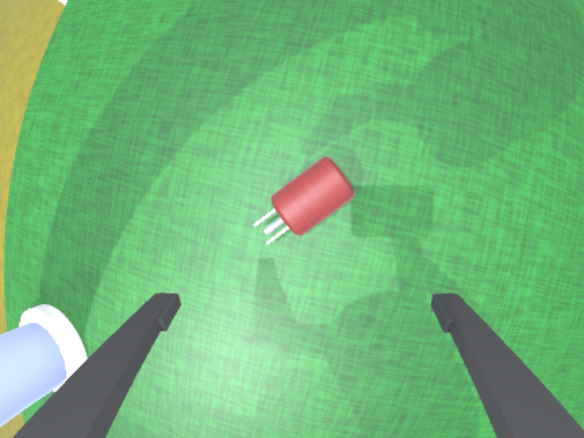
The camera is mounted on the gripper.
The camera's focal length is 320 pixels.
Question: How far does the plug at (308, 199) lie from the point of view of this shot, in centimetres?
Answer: 17.5 centimetres

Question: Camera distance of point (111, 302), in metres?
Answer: 0.225 metres

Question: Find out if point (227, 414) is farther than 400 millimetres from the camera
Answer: no

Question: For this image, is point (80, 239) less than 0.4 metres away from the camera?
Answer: yes

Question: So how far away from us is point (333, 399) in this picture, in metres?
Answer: 0.206 metres

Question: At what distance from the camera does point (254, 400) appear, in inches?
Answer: 8.4 inches

